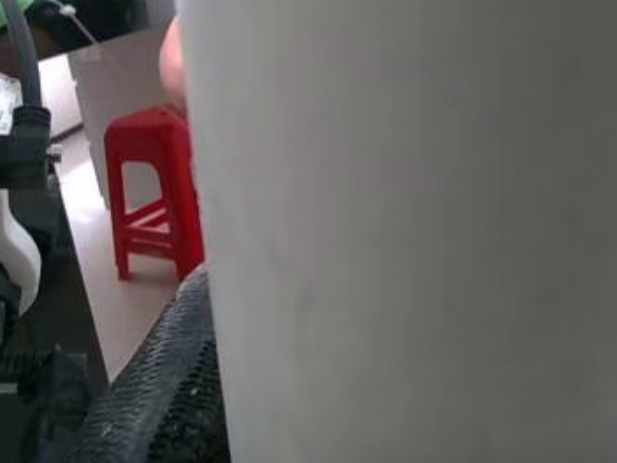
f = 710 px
Question: Where along the depth axis is the spot at pixel x=419, y=194, counting from the camera in mm? No need to be exact.
Answer: 50mm

Question: distance camera the spot at pixel x=333, y=69
Use mm. No need to be exact.
Answer: 48mm

Question: From where the camera is, is the spot at pixel x=36, y=146 the more distant one compared to the spot at pixel x=464, y=60? (yes/no)
Answer: yes

Question: Give me the depth of the spot at pixel x=580, y=235. Use mm. No need to be exact.
Answer: 50mm

Question: Depth to the spot at pixel x=211, y=219, please. Use mm. No need to be exact.
Answer: 60mm

Question: For this image, determine the depth of the spot at pixel x=190, y=416. Use mm. No need to be exact.
Answer: 63mm

